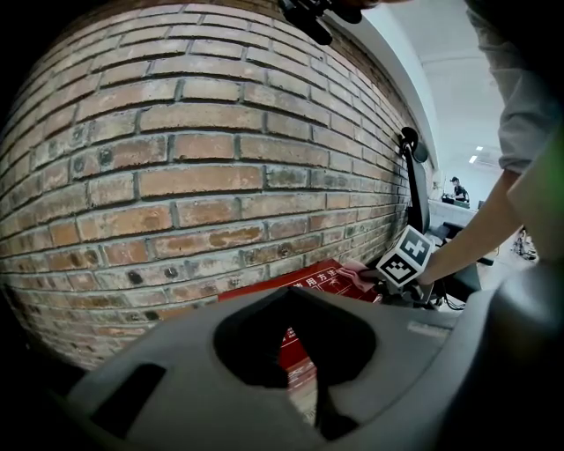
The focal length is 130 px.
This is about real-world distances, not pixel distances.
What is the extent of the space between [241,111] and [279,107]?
0.087 m

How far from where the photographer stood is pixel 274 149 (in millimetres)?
259

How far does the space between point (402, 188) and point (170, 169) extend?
112.7 cm

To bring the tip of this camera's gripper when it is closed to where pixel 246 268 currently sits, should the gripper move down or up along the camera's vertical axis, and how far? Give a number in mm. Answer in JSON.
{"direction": "down", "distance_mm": 53}

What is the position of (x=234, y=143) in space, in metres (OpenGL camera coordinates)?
(-0.091, 0.152, -0.219)

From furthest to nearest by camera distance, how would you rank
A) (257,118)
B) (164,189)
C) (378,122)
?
1. (378,122)
2. (257,118)
3. (164,189)

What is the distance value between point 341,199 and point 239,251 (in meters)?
0.338

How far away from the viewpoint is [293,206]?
0.322 metres

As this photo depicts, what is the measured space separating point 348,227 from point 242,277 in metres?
0.391

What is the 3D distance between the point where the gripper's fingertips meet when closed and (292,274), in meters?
0.248

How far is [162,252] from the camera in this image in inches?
7.94

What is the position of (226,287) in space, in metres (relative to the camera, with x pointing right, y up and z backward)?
(-0.136, -0.154, -0.289)

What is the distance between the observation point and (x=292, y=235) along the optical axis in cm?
34.2

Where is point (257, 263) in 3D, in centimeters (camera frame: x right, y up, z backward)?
(-6.3, -9.8, -31.4)

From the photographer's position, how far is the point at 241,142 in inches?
8.83

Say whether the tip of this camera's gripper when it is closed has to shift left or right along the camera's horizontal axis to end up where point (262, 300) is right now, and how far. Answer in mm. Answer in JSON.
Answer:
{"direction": "left", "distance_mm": 22}

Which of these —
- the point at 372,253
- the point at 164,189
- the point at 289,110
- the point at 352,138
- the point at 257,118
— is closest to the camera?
the point at 164,189

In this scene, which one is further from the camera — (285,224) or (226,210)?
(285,224)

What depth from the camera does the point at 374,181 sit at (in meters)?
0.483

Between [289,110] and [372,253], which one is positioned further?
[372,253]

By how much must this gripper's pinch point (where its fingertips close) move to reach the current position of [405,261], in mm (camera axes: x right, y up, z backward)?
(191, -8, -57)

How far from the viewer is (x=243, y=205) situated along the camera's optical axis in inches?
10.28

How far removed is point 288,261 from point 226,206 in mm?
219

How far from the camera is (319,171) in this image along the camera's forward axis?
13.00 inches

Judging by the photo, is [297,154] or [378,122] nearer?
[297,154]

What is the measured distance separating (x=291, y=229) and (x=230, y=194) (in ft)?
0.554

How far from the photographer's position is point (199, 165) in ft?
0.659
